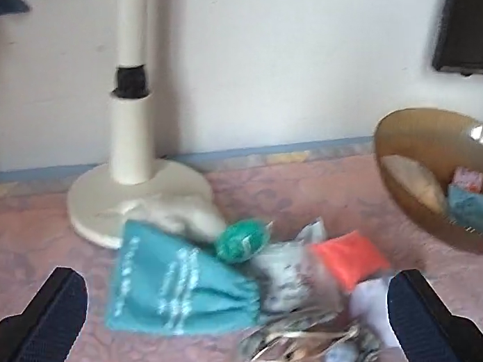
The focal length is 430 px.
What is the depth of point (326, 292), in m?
0.329
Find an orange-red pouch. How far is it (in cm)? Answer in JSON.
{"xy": [349, 257], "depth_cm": 32.9}
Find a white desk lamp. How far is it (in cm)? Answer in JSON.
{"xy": [137, 26], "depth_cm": 39.7}
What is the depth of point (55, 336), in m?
0.087
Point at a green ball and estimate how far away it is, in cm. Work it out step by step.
Pixel: (242, 240)
Endpoints: (219, 258), (263, 222)
Size in pixels = √((263 - 219)² + (258 - 222)²) = 57 px
Actual size ≈ 4.2 cm
Depth = focal length × actual size / size in pixels = 430 × 4.2 / 57 = 31.7 cm
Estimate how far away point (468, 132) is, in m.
0.550
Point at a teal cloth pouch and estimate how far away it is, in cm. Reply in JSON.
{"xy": [179, 287], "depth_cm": 31.4}
